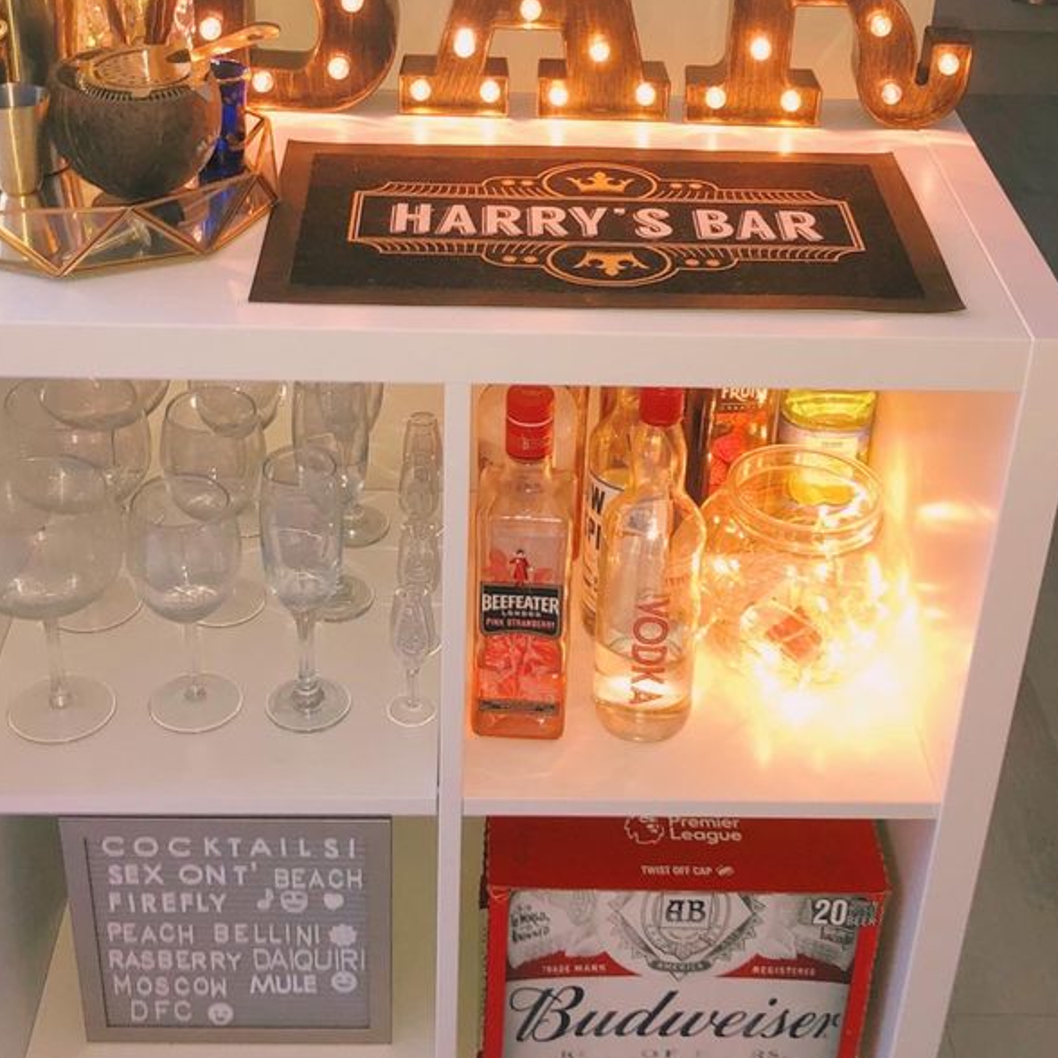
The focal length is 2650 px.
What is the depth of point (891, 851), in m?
2.022
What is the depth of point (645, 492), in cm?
189.0
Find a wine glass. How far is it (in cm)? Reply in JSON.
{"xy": [44, 573], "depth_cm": 186.7}
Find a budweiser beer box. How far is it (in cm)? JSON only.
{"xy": [677, 954], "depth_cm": 198.7}
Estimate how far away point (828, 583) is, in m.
1.971
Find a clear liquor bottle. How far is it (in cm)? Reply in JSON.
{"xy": [522, 578], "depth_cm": 186.7}
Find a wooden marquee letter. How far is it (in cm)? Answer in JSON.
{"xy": [544, 2], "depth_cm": 190.5}
